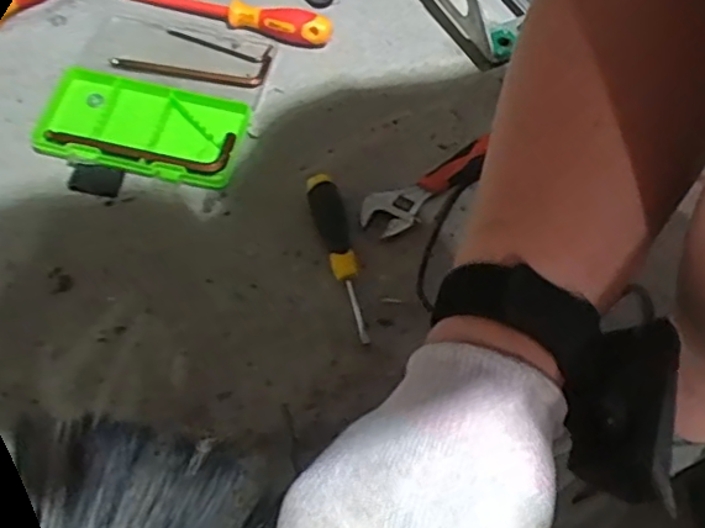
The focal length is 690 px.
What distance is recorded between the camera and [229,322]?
0.581 meters

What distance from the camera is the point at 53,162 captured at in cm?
64.1

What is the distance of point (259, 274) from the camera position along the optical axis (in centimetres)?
60.3

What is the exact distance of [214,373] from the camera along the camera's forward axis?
1.822ft

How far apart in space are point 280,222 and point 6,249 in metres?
0.239

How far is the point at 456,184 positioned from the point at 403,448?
45.8 centimetres

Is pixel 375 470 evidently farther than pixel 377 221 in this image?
No

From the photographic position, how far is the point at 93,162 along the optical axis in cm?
63.4

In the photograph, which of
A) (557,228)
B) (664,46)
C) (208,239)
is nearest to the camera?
(557,228)

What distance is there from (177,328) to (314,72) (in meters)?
0.309

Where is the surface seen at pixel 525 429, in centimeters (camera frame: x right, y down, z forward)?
(5.6, 5.4, 22.5)

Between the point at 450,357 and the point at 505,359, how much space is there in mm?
19

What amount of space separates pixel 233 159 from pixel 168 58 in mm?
156

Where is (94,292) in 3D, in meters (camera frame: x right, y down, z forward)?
(-0.217, 0.024, 0.581)

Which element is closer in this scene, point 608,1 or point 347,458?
point 347,458

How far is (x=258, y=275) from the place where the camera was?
0.602m

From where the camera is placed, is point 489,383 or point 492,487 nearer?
point 492,487

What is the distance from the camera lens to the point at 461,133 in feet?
2.239

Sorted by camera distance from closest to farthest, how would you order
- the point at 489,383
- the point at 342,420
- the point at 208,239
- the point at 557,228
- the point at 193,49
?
the point at 489,383 → the point at 557,228 → the point at 342,420 → the point at 208,239 → the point at 193,49

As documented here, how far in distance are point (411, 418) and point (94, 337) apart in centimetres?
41.3

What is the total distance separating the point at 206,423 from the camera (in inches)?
21.06

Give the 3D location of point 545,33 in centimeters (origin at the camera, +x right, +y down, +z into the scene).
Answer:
(8.6, -10.3, 30.8)

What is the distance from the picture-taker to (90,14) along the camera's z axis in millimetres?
730
